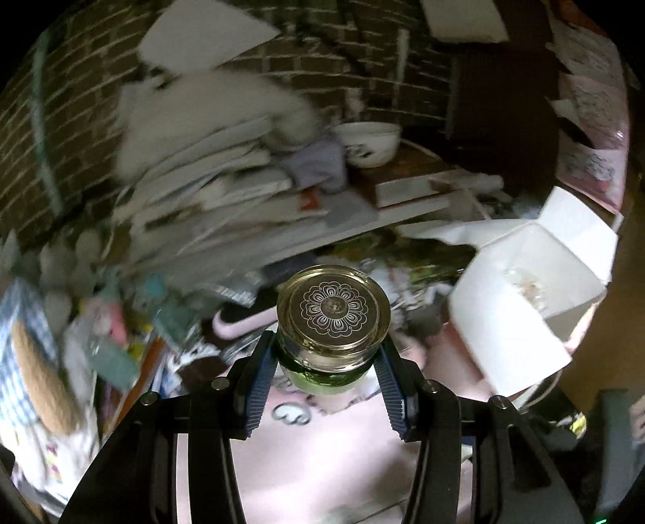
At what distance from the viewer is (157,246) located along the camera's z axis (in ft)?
0.955

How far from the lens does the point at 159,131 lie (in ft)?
0.907

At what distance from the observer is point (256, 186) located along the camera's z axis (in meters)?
0.310

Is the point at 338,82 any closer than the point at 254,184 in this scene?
No

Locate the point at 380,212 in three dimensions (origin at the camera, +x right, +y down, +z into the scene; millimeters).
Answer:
(87, -93, 352)

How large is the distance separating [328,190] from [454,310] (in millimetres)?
263

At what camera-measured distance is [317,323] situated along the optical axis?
3.54 inches

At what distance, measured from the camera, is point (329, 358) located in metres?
0.084

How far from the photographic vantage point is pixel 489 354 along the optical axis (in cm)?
17.9

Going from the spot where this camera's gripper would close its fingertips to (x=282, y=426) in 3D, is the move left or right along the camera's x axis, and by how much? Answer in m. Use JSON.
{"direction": "left", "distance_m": 0.041}

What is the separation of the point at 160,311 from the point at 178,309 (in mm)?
30

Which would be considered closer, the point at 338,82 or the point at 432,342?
the point at 432,342

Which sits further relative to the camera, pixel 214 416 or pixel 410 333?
pixel 410 333

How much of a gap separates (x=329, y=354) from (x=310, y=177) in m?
0.304

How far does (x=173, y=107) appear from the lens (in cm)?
27.8

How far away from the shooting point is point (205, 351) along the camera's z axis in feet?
0.914

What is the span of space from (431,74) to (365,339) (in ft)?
2.762

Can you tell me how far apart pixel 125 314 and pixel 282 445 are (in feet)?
0.872

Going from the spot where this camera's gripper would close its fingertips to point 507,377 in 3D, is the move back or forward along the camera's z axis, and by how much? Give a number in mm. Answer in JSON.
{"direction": "forward", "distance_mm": 26}

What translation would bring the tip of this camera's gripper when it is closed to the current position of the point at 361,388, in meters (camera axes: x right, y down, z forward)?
(0.044, 0.090, 0.120)

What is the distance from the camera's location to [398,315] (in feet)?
1.077

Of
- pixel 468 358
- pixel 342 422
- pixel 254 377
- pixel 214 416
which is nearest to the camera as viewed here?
pixel 214 416

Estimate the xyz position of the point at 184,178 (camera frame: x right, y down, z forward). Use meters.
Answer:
(-0.177, -0.125, 0.267)

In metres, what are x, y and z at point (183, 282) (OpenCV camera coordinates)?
(-0.179, 0.010, 0.286)

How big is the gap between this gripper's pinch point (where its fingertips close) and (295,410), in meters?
0.151

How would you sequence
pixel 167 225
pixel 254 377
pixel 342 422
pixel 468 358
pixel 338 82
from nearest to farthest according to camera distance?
1. pixel 254 377
2. pixel 342 422
3. pixel 468 358
4. pixel 167 225
5. pixel 338 82

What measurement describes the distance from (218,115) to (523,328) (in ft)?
1.577
